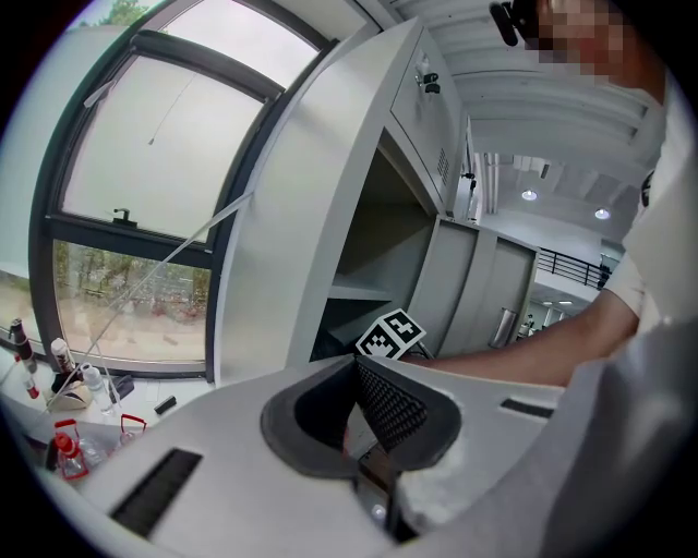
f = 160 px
### Tell me the distance from the viewpoint to the point at (366, 339).
Its depth is about 24.9 cm.

### the depth at the point at (373, 327)?
I'd estimate 24.6 cm.

### Which is at a greater distance from the camera, the point at (197, 263) or the point at (334, 145)?
Looks like the point at (197, 263).

### Find the distance between the point at (345, 330) and the camera.
Approximately 47.9 cm.

### How far is the point at (483, 192) away from the point at (334, 145)?
Close to 586.8 cm.

### I want to know how far the point at (414, 336) is from the camera.
Depth: 22.9 cm.

### What distance is there between the point at (345, 330) and the point at (373, 327)?
They're about 25.4 cm apart.

